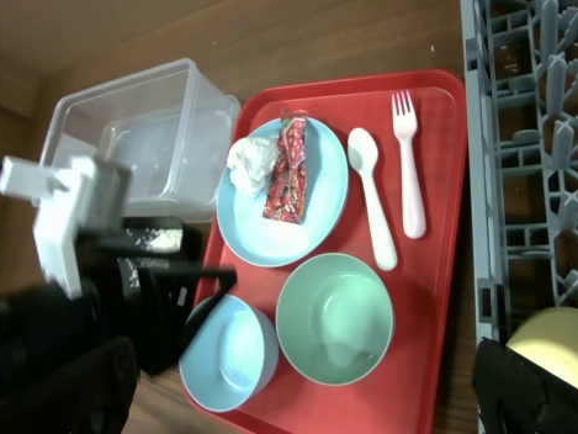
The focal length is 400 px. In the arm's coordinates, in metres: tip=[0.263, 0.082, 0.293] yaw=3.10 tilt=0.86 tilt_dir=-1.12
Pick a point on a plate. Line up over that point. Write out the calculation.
Plate: pixel (271, 243)
Going straight down, the gripper lands at: (469, 342)
Error right in the image: about -0.212 m
Error up in the image: about 0.110 m
Image right, in the arm's axes = (cos(yaw), sin(yaw)) = (cos(3.10), sin(3.10)) = (-0.999, 0.042)
Image up, in the arm's axes = (-sin(yaw), cos(yaw)) = (-0.042, -0.999)
Move = error right * image right + error up * image up = -0.212 * (-0.999, 0.042) + 0.110 * (-0.042, -0.999) = (0.207, -0.119) m
New position = tip + move = (0.263, 0.082) + (0.207, -0.119) = (0.470, -0.037) m
Length of the move = sqrt(0.207^2 + (-0.119)^2) = 0.239 m
Lined up to begin with (within 0.02 m)? 0.239 >= 0.02, so no
